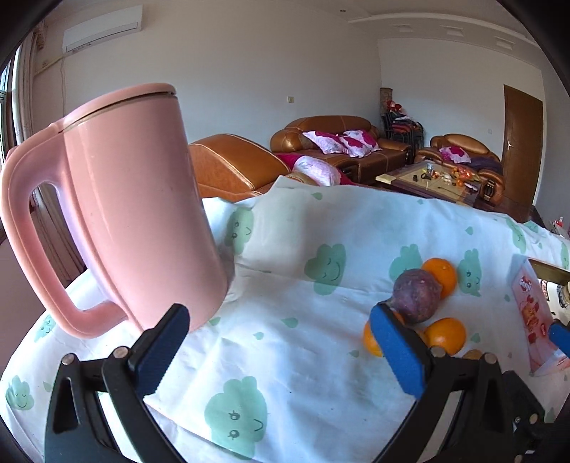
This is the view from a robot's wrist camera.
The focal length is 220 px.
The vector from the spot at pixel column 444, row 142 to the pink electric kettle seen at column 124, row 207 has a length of 4213 mm.
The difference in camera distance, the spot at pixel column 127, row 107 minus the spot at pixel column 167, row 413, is -20 mm.
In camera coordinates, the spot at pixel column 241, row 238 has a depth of 268 mm.
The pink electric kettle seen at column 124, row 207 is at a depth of 120 mm.
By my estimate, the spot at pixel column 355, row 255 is 236 mm from the camera.
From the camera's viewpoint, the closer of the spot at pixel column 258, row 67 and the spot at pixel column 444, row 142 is the spot at pixel column 258, row 67.
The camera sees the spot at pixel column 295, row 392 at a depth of 132 mm.
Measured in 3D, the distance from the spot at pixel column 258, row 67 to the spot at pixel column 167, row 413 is 2800 mm.
